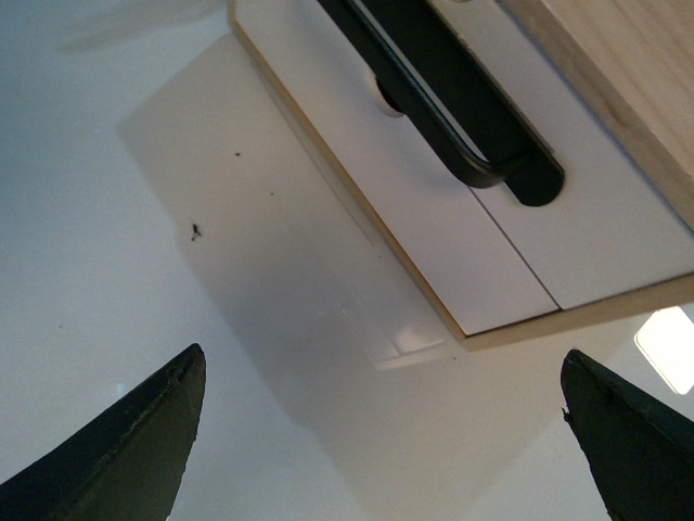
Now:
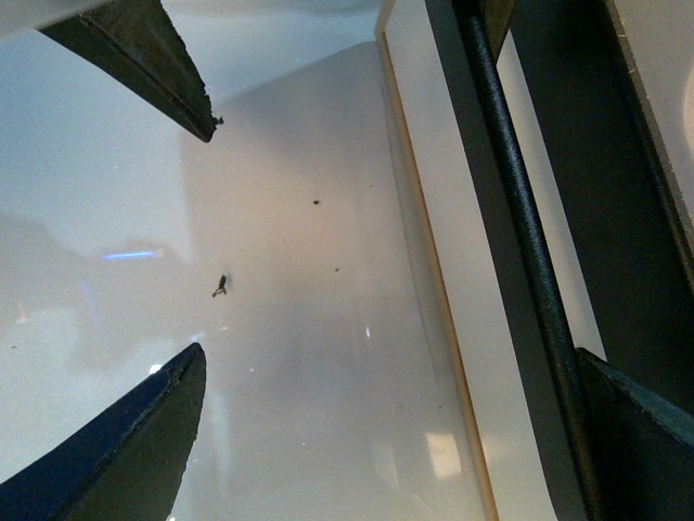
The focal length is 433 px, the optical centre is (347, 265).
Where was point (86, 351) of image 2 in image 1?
[116, 312]
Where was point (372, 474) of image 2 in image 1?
[354, 317]
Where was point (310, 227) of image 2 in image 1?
[241, 172]
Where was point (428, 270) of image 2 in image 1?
[335, 172]
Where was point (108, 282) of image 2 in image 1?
[110, 260]
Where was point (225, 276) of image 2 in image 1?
[195, 223]
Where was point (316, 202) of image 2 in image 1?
[237, 154]
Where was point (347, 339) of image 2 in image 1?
[299, 237]
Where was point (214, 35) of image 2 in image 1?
[109, 62]
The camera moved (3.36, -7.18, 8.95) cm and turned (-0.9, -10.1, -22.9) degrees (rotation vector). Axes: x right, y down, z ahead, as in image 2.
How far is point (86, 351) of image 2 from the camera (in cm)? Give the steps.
In image 1: (116, 312)
Lens distortion: small
Corrected for the turn = (116, 312) rotated by (0.9, 10.1, 22.9) degrees = (206, 230)
Shift in y = 230 - 351 = -121 px
Pixels from centre = 230 - 265 = -35 px
Depth = (focal length × move down - pixels from centre × move ahead) / shift = (433 × (-7.18) - (-35) × 8.95) / (-121) = (-3108.94 - (-313.25)) / (-121) = -2795.69 / (-121) = 23.1 cm
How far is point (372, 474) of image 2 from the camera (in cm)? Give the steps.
In image 1: (354, 317)
Lens distortion: small
Corrected for the turn = (354, 317) rotated by (0.9, 10.1, 22.9) degrees = (409, 325)
Shift in y = 325 - 474 = -149 px
Pixels from centre = 325 - 265 = 60 px
Depth = (focal length × move down - pixels from centre × move ahead) / shift = (433 × (-7.18) - 60 × 8.95) / (-149) = (-3108.94 - 537) / (-149) = -3645.94 / (-149) = 24.5 cm
